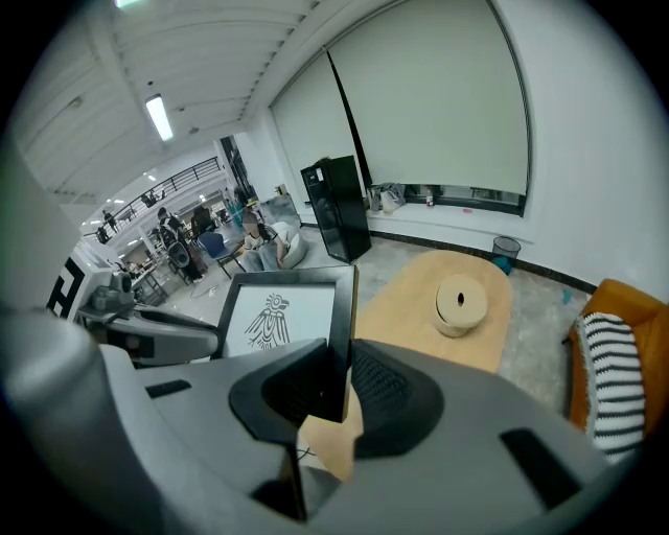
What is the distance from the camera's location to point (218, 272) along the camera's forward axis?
2.67 meters

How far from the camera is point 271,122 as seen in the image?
2318 mm

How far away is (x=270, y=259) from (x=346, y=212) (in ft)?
3.12

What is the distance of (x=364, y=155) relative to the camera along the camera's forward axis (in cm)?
173.2

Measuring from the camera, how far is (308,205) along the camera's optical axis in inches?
124.60

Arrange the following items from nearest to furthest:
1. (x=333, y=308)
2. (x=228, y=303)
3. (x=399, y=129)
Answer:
(x=333, y=308), (x=228, y=303), (x=399, y=129)

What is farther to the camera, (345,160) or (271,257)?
(271,257)

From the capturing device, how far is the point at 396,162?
1.50 metres

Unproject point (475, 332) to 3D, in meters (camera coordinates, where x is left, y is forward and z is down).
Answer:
(-0.441, 0.391, 0.224)

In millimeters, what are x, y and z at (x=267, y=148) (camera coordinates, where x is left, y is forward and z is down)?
(1510, 2698, -2411)

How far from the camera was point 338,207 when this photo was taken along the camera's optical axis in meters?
1.39

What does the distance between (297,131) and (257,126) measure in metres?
1.19

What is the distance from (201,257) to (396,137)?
14.062 ft

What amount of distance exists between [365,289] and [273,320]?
126.0 centimetres

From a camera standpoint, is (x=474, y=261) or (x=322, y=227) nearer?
(x=474, y=261)

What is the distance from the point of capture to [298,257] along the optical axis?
2027 millimetres

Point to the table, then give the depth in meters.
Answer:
(417,297), 0.584 meters

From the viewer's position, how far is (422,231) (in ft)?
4.99
